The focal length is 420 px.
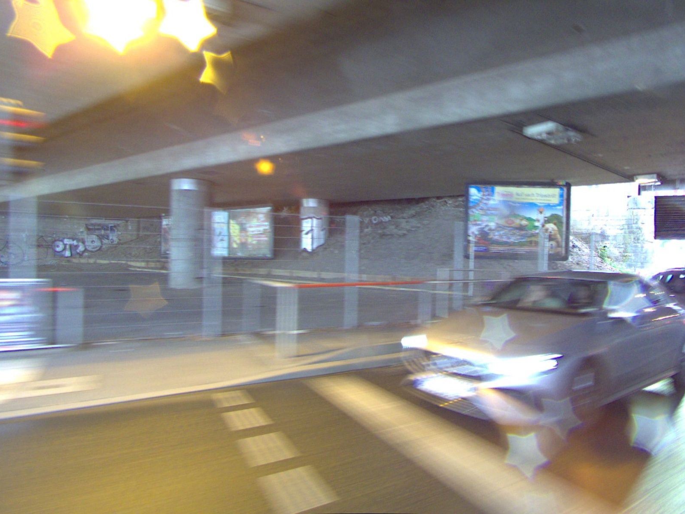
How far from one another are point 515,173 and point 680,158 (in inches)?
190

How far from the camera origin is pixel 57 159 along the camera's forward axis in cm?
1994

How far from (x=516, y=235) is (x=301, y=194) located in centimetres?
1107

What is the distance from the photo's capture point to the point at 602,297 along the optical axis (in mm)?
4276

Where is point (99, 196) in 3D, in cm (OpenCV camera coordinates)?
(-1375, -328, 2501)

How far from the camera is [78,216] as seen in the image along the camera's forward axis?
3878cm

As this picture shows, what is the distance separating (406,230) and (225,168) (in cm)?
996

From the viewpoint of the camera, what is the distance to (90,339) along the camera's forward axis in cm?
683

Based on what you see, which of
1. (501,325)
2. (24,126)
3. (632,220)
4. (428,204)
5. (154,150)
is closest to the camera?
(501,325)

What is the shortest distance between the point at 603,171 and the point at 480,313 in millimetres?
12589

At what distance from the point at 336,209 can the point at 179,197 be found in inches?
511

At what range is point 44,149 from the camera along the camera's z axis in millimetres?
18697

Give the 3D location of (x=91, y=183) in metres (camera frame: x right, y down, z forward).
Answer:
(-11.32, -3.20, 19.95)

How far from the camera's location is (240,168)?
49.0ft

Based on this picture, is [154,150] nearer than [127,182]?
Yes

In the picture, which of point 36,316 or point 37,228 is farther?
point 37,228

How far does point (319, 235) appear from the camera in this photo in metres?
23.3

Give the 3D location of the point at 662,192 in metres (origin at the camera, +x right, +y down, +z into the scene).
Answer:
(15.49, -3.00, 19.41)

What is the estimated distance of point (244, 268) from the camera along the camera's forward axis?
903 inches

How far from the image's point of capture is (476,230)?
1600cm

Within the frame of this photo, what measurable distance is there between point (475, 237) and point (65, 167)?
19355 mm

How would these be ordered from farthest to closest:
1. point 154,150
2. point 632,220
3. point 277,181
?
point 632,220 > point 277,181 > point 154,150

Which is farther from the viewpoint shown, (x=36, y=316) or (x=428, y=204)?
(x=428, y=204)
